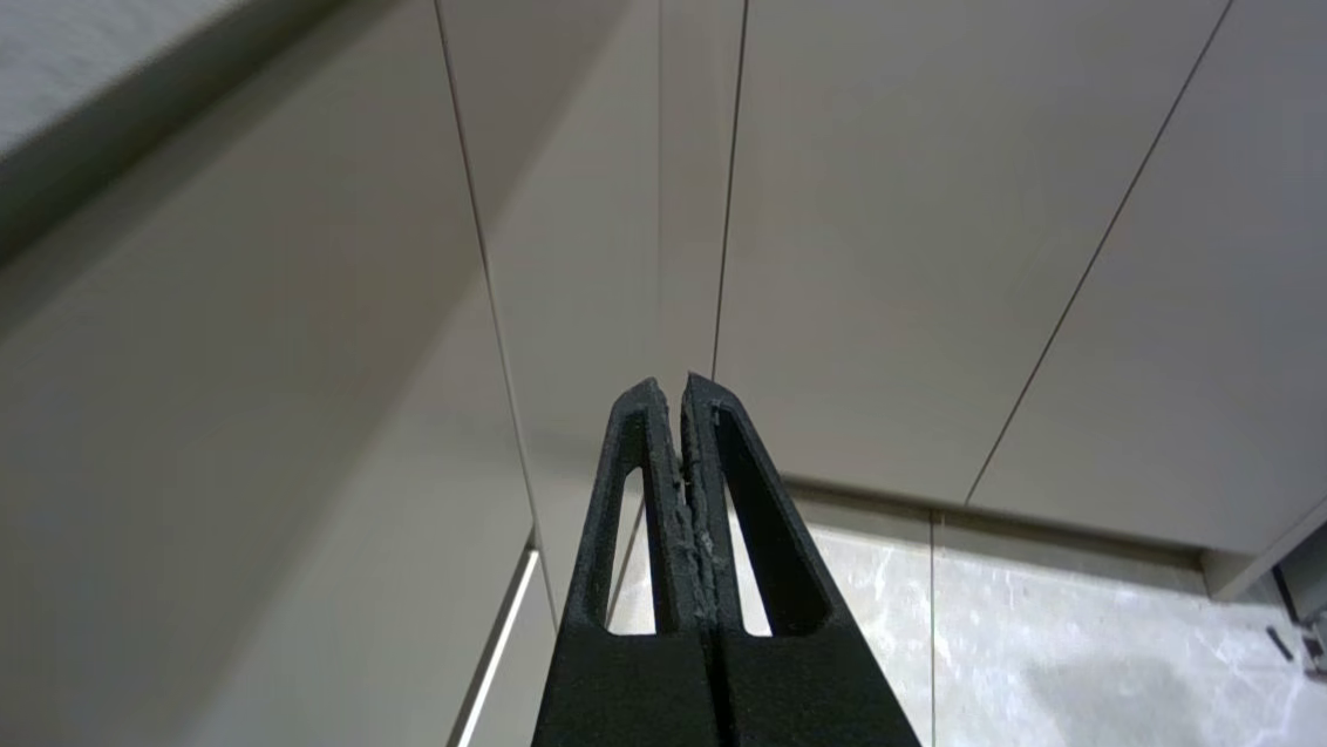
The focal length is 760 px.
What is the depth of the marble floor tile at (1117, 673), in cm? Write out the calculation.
Physical size ≈ 41.6 cm
Opposite edges: (936, 671), (1306, 677)
Size in the image = √((1306 - 936)² + (677 - 671)²) = 370 px
Depth = focal length · physical size / size in the image = 760 · 41.6 / 370 = 85.4 cm
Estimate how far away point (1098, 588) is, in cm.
95.6
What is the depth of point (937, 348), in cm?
77.3
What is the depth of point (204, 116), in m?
0.181
